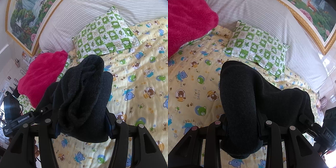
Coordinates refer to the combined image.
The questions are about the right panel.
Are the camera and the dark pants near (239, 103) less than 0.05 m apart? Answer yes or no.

no

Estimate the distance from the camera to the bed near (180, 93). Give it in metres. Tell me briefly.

I'd estimate 0.130 m.

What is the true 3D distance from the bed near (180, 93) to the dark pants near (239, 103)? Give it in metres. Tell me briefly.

My estimate is 0.157 m.

